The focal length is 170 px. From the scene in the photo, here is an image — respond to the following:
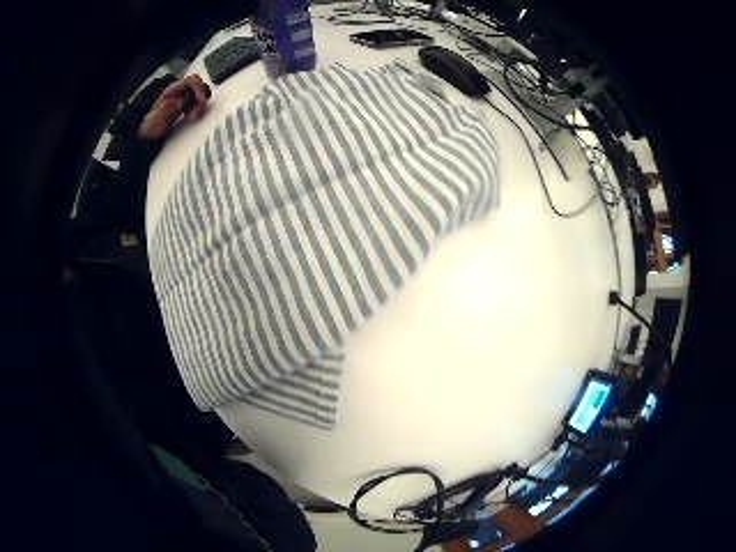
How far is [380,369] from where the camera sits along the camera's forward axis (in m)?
0.101

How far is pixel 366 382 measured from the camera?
0.326 ft

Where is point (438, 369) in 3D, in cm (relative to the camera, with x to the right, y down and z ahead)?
(4.3, 6.8, 10.0)

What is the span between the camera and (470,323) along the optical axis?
0.105 meters

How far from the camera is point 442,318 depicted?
0.351 feet

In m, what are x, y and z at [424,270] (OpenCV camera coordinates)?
(0.034, 0.003, 0.114)

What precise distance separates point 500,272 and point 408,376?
9.9 cm

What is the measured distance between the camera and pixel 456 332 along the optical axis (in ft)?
0.343

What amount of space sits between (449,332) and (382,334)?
44mm

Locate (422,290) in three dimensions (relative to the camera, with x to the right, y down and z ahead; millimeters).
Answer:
(32, 16, 111)

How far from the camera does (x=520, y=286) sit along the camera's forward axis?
10.9 centimetres

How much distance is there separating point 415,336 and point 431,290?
0.032 meters

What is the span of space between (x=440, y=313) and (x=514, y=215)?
0.377ft

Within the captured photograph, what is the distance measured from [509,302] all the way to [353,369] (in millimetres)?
121

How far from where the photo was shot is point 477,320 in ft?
0.346

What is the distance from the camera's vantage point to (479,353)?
0.101 meters

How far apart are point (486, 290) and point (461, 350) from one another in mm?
46

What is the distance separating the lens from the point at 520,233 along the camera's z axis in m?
0.121
